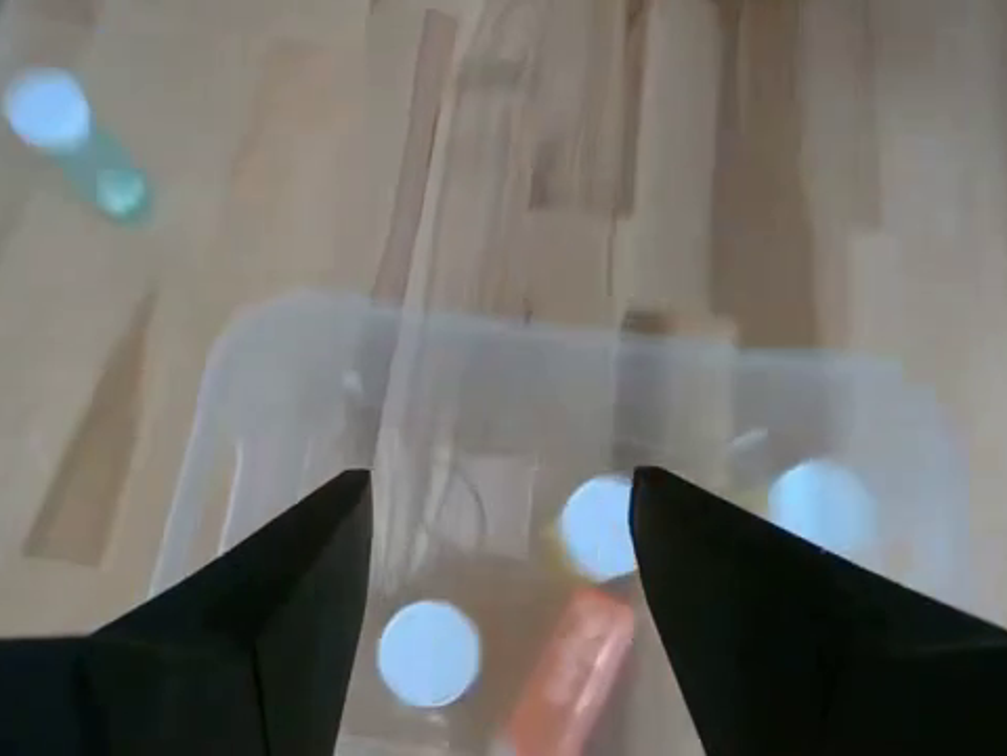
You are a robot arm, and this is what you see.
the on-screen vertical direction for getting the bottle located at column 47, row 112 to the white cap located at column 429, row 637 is down
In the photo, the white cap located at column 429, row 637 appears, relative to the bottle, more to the right.
